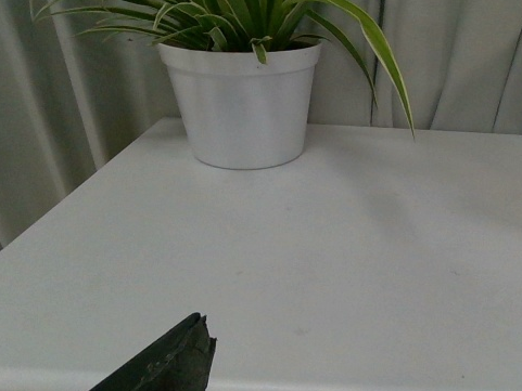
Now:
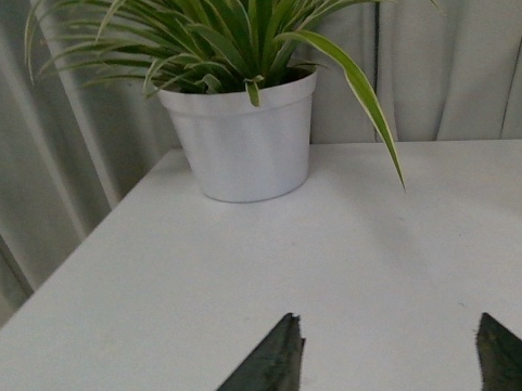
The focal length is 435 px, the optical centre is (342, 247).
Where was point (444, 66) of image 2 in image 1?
[443, 55]
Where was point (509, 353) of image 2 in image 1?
on the gripper
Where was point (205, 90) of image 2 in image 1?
[210, 47]
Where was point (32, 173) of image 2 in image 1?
[15, 128]
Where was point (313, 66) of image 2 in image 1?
[317, 39]
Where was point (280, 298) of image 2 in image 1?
[274, 256]
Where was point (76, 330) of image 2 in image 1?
[62, 274]
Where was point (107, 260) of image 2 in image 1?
[96, 212]
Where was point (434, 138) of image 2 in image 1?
[428, 126]
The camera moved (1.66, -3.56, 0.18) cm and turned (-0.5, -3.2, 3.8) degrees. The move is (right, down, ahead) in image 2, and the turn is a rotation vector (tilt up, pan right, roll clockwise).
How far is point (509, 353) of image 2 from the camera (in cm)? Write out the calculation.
Same point in image 1: it moves with the camera, so can't triangulate
Depth ≈ 8.2 cm
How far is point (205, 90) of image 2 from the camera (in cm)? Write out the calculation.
Same point in image 1: (210, 47)
Lens distortion: small
With the camera's turn undone = (210, 47) rotated by (0.5, 3.2, -3.8) degrees = (223, 54)
Parallax in y = 54 - 90 = -36 px
Pixels from centre = 54 - 247 = -193 px
Depth = (focal length · move down - pixels from centre · move ahead) / parallax = (435 · (-3.56) - (-193) · 0.18) / (-36) = (-1548.6 - (-34.74)) / (-36) = -1513.86 / (-36) = 42.1 cm
